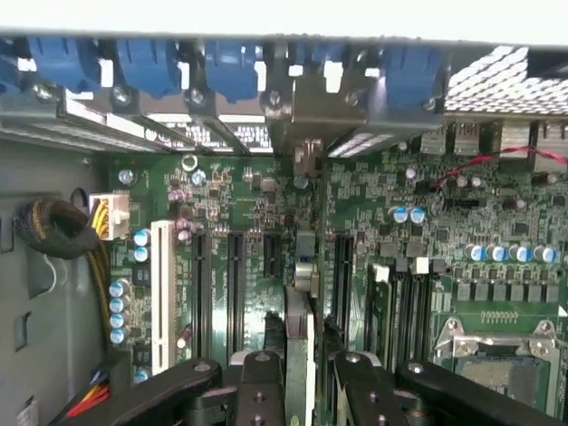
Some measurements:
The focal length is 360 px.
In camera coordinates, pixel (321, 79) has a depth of 0.093 metres.
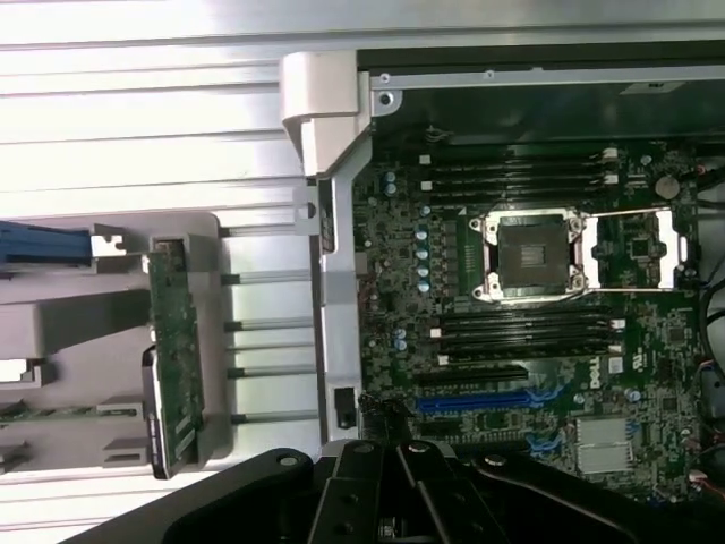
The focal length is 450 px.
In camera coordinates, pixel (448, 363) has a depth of 0.347 metres.
